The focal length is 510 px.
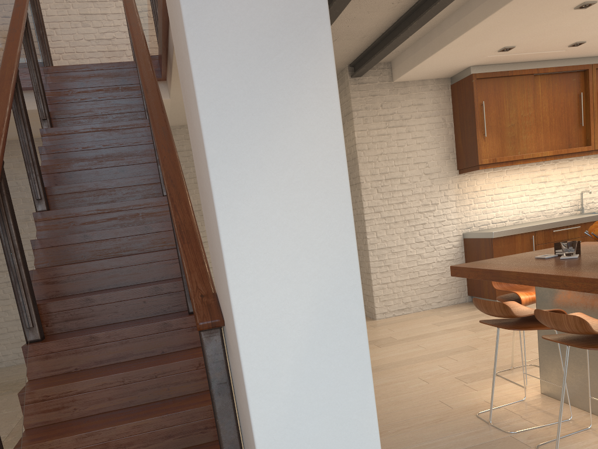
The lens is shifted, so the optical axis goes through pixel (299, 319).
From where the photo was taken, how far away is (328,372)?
1744 millimetres

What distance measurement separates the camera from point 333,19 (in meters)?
4.10

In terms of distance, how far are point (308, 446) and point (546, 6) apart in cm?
442

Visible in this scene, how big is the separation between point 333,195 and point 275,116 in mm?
304

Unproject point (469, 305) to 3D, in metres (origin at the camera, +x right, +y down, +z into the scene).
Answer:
(2.20, -0.18, 6.55)

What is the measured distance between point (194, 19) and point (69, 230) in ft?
8.28

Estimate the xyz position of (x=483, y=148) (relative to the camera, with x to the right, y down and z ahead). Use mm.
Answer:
(2182, -2020, 6030)

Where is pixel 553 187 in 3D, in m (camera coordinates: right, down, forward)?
(3.43, -1.78, 6.85)

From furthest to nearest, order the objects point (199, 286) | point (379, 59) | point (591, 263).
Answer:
point (379, 59), point (591, 263), point (199, 286)

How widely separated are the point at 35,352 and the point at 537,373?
339 cm

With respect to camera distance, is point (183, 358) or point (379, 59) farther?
point (379, 59)

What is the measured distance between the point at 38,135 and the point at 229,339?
3.17 m

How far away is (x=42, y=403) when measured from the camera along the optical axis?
2.55m

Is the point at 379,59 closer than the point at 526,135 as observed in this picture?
Yes

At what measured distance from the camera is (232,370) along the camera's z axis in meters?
2.02

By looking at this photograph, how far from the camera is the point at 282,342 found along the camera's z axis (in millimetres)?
1685

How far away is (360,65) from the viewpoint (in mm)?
5727

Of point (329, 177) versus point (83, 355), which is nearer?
point (329, 177)

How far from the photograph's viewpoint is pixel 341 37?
4961 mm

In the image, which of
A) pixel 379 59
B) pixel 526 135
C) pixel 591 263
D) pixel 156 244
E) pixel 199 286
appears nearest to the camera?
pixel 199 286

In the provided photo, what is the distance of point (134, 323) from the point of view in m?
2.98

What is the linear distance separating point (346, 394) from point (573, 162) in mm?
6653

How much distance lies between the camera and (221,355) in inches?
80.6
